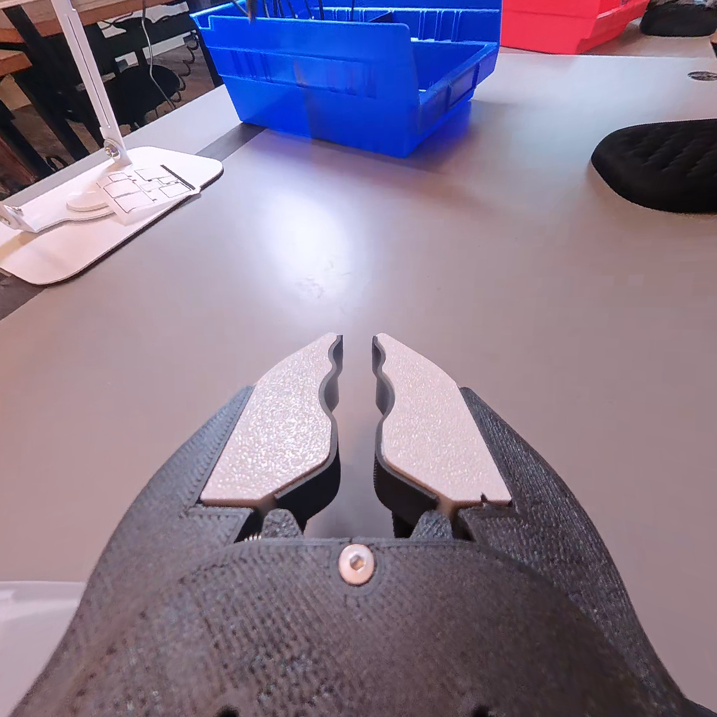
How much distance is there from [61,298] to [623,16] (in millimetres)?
1001

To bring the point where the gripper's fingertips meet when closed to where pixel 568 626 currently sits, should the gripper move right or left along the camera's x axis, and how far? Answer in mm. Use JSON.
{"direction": "right", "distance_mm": 31}

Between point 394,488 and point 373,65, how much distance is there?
35.9cm

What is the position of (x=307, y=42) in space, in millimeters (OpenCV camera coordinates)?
(-49, -304, 289)

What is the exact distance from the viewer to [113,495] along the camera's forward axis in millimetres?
157

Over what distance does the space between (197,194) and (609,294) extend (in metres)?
0.387

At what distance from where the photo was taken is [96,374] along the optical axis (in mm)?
200

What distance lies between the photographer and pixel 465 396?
92mm

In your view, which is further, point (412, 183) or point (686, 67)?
point (686, 67)

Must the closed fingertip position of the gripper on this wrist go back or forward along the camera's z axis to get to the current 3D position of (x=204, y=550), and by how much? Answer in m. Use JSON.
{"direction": "back", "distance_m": 0.090}

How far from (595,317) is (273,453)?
0.220 m

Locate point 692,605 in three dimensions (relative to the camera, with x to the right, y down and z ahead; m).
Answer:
(0.130, 0.096, 0.117)

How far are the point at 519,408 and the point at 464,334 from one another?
0.057 m

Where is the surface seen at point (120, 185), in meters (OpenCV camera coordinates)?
(-0.252, -0.183, 0.319)

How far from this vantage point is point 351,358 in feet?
0.633

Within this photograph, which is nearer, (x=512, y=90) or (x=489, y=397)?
(x=489, y=397)

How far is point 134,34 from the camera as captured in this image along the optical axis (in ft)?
4.604

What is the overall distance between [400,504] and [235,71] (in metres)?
0.507

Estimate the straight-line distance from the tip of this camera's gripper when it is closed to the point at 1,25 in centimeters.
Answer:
177.9

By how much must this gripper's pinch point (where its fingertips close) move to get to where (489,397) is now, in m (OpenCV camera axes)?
(0.075, 0.031, 0.027)

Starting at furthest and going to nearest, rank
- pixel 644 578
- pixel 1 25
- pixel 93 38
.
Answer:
pixel 93 38 → pixel 1 25 → pixel 644 578

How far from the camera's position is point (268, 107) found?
377mm

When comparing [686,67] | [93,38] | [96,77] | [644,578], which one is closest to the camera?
[644,578]

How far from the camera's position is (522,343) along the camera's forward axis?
0.190 metres

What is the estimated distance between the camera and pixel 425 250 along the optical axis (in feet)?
0.807

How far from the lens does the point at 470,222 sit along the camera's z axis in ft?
0.860

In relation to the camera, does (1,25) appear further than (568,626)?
Yes
